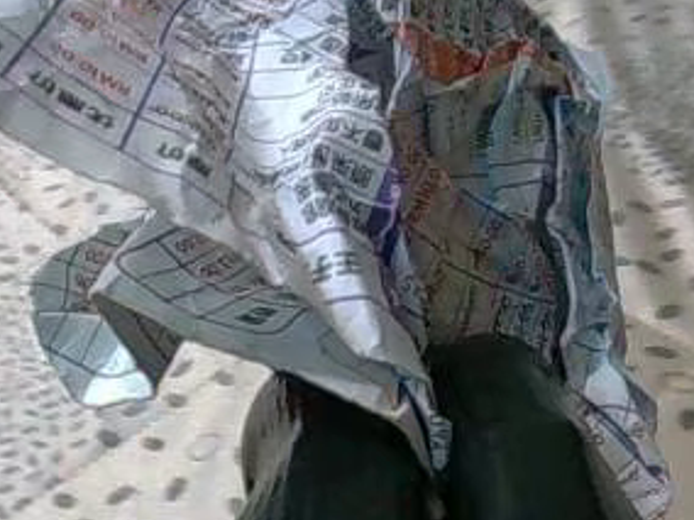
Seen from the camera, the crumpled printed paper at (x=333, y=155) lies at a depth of 9.3 centimeters.
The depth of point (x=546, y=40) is 13.7 centimeters.
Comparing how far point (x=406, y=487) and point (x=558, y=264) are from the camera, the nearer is point (x=406, y=487).
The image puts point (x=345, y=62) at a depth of 10.3 centimeters.
